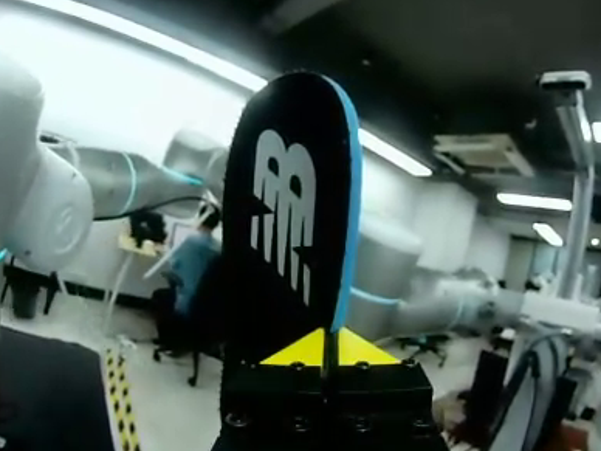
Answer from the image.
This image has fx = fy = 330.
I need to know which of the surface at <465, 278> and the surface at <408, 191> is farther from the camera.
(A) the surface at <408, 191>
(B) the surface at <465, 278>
A
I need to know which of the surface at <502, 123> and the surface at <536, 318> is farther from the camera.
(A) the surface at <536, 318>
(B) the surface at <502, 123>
B
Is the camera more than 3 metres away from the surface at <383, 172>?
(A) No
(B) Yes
B
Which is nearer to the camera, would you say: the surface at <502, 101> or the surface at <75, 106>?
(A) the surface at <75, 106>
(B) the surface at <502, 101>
A
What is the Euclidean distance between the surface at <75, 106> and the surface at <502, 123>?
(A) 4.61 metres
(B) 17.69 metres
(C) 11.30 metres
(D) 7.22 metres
A
